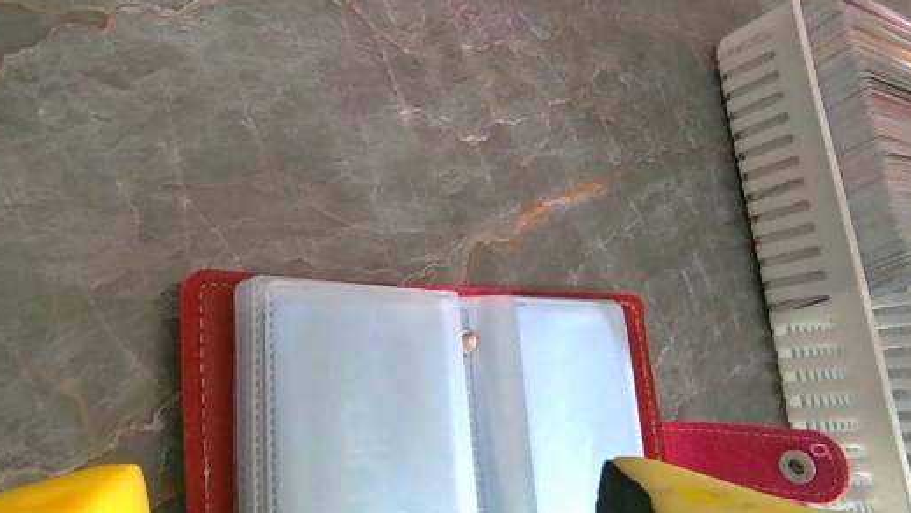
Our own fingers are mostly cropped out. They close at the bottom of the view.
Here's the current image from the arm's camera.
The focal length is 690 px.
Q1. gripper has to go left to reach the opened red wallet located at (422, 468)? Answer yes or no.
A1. no

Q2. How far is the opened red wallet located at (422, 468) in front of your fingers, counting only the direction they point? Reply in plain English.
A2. Around 5.0 centimetres forward.

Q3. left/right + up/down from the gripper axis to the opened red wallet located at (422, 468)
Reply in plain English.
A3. Go 1.2 centimetres right and 4.3 centimetres down.

